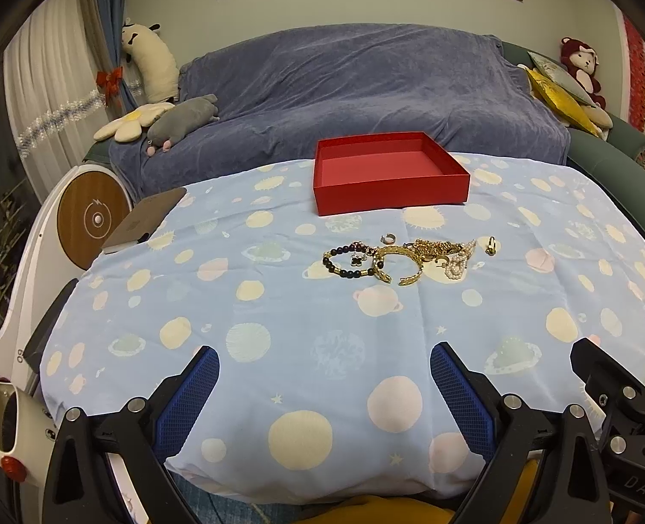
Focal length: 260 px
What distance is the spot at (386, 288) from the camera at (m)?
0.280 meters.
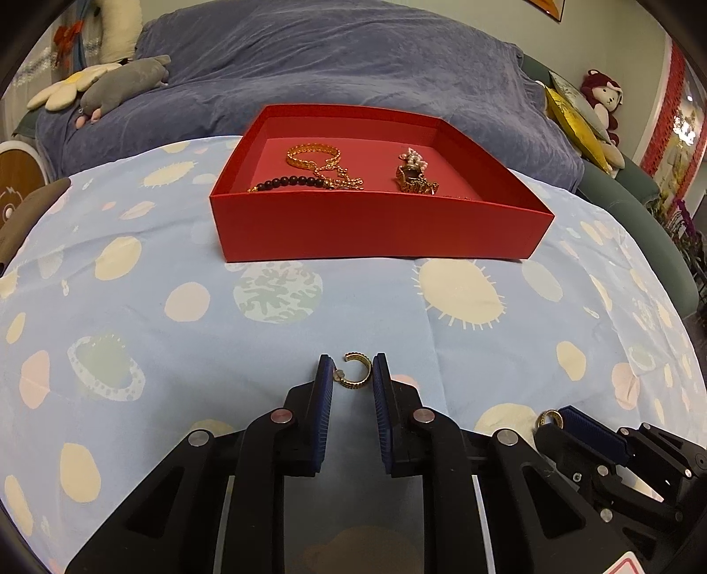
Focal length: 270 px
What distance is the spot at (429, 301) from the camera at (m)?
0.165 meters.
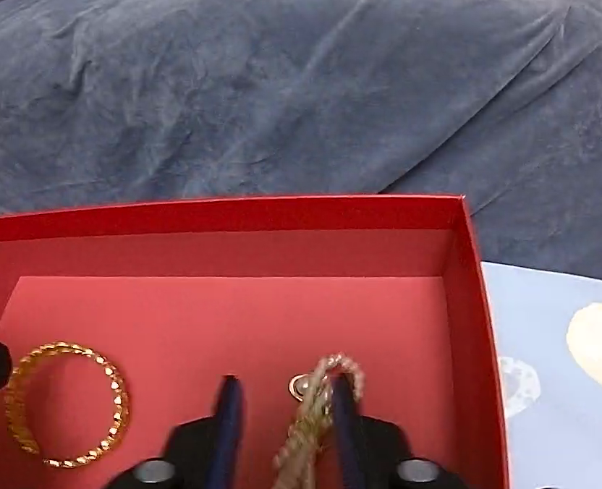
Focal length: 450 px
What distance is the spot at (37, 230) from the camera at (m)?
0.195 meters.
